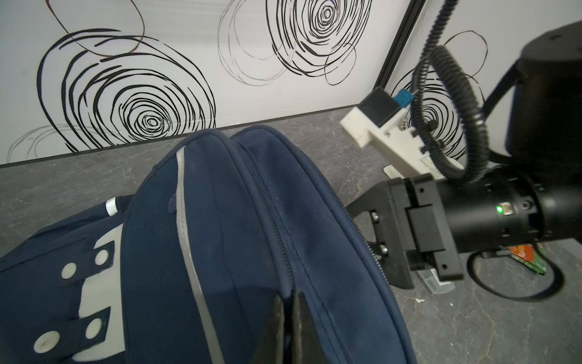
Order the student bag at 220,220 and point 115,311 by distance to the camera: which is closest?
=> The student bag at 220,220
I want to know how far point 72,132 is from the camera.
=> 0.425 m
Give me the depth of point 273,92.
=> 0.596 m
How far back from the lens is point 286,342?
=> 0.073 m
For point 285,281 and point 416,214, which is farther from the camera?
=> Point 416,214
In this image, is point 209,13 over 0.9 m away from the camera?
=> Nope
